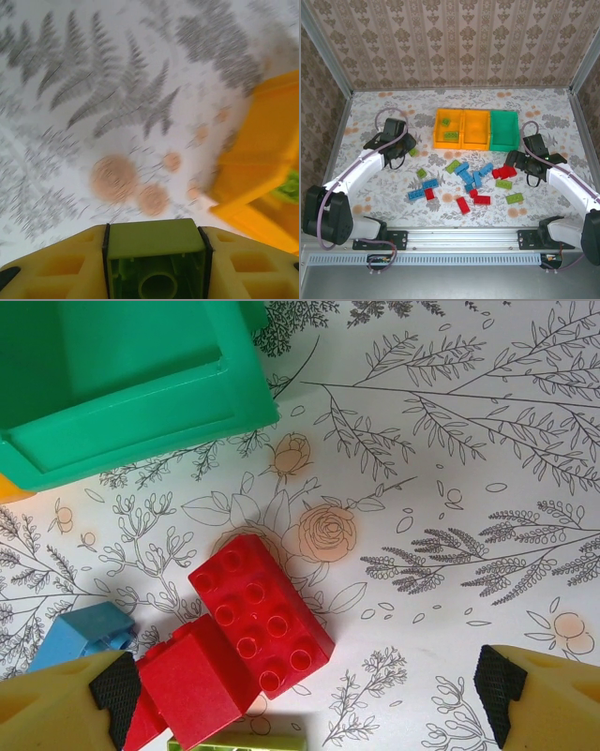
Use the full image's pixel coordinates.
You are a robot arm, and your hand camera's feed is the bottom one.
* **the green container seen at column 123, row 376 forward offset from fingertips along the gripper's axis:** 0.13 m
* **claw alignment to the green container seen at column 123, row 376:** left by 0.09 m / up by 0.06 m
* **distance from fingertips to the blue lego seen at column 80, row 633:** 0.12 m
